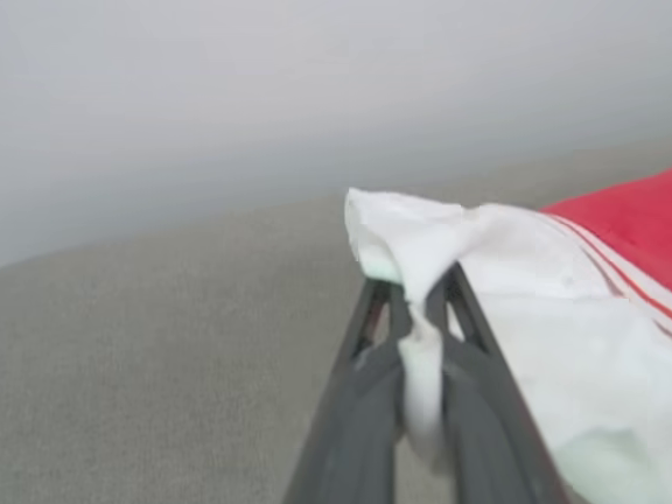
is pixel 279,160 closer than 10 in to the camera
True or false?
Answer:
false
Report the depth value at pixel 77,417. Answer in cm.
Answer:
Estimated at 41.7 cm.
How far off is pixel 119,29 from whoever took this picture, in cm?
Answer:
Roughly 46.0 cm from the viewpoint.
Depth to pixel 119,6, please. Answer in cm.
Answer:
Approximately 44.2 cm.
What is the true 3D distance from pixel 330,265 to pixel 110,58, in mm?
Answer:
I'd say 251 mm.
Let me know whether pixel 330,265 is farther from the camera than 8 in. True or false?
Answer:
true
